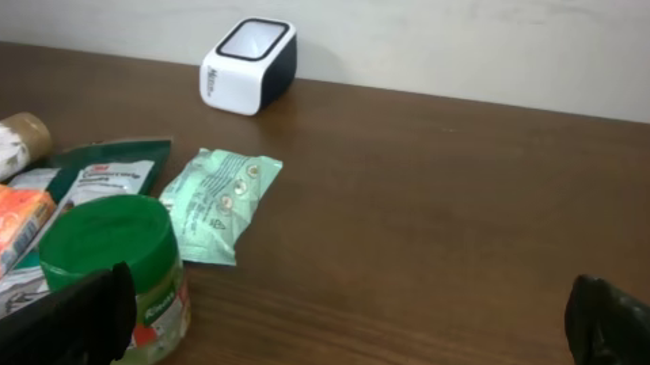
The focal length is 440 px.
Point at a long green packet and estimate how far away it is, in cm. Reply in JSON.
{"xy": [212, 197], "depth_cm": 33.7}
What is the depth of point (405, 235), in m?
0.368
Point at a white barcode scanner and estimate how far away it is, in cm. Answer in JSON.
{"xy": [249, 68], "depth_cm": 52.4}
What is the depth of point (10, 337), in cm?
6.5
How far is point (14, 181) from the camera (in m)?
0.395
